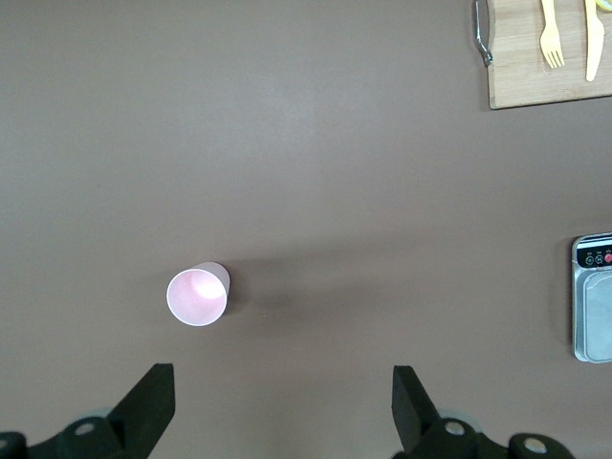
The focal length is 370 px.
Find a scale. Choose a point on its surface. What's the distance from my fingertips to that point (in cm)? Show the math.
Where the fingertips would meet: at (285, 373), depth ≈ 16.4 cm
Scale: at (591, 251), depth ≈ 54.9 cm
Forward = object depth − fingertip depth = 54.9 − 16.4 = 38.5 cm
Right of the fingertips ≈ 43.3 cm
Down from the fingertips ≈ -3.6 cm
Distance = √(forward² + right² + down²) = √(38.5² + 43.3² + (-3.6)²) = 58.1 cm
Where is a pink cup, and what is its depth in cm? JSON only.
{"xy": [196, 295], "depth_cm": 53.4}
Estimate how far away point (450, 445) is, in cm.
9.7
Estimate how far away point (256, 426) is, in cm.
59.3
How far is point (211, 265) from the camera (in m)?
0.520
